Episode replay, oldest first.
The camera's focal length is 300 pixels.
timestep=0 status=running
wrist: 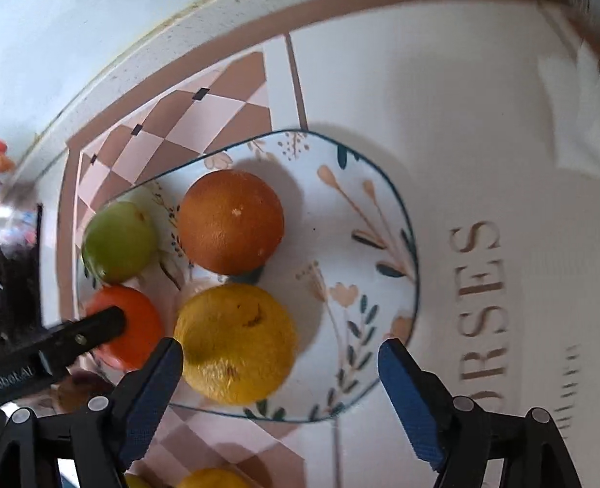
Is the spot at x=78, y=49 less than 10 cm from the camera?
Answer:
no
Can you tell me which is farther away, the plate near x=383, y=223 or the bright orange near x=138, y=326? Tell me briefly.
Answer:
That would be the bright orange.
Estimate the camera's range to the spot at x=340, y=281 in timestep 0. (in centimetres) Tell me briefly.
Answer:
It's roughly 15.6 cm from the lens.
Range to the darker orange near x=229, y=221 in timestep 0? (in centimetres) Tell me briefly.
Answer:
Close to 12.9 cm.
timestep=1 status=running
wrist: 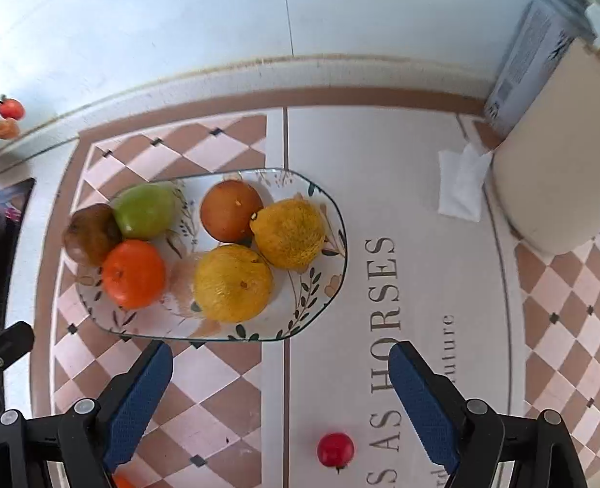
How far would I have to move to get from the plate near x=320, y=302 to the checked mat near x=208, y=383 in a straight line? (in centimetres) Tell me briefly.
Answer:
Best guess: 12.5 cm.
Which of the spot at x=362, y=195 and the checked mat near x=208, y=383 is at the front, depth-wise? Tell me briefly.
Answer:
The checked mat near x=208, y=383 is closest.
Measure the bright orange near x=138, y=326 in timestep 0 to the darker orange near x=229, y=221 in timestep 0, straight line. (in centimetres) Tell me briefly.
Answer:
Somewhere around 9.8 cm.
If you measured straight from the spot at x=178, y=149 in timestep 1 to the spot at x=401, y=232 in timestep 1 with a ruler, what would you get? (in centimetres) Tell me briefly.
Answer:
26.9 cm or so.
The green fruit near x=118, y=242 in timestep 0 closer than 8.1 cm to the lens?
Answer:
no
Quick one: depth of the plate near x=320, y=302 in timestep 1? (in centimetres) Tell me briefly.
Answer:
It's roughly 23.6 cm from the lens.
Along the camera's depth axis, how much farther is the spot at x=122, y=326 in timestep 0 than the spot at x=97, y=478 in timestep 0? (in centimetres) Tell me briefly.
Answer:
Just about 10.9 cm.
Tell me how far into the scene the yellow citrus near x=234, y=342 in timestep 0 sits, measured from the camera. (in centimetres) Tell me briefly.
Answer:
About 11.7 cm.
